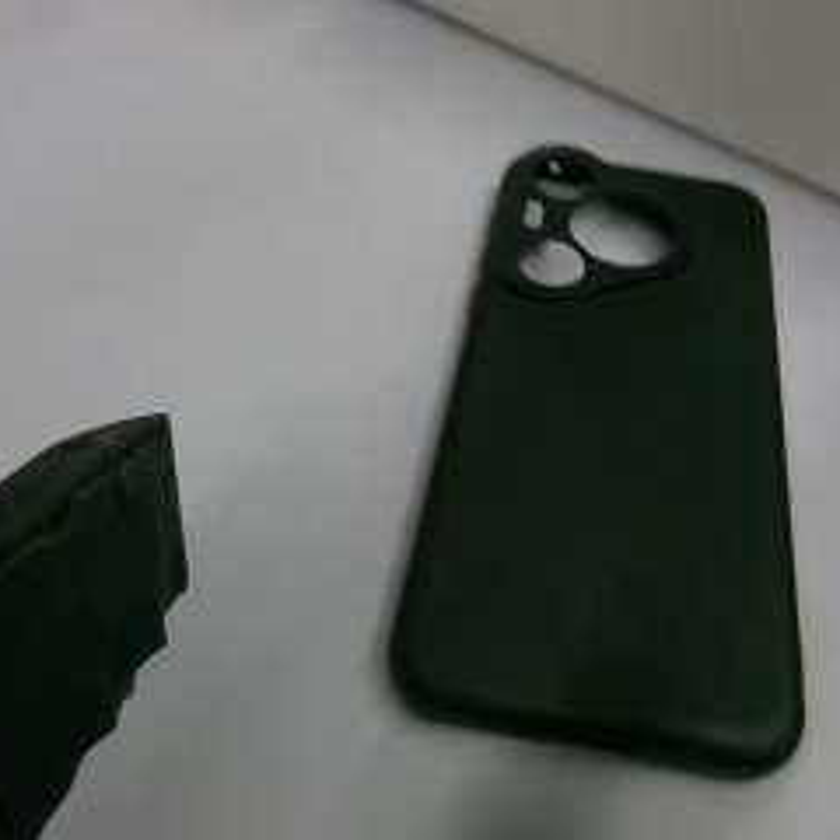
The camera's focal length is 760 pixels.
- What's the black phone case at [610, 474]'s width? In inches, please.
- About 3 inches.
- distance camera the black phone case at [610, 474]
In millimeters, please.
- 163 millimeters or so.
